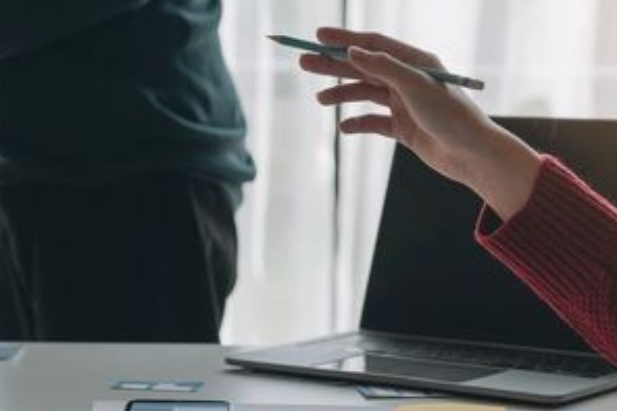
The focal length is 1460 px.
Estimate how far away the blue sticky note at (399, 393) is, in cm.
125.7
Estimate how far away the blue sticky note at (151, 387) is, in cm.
129.3
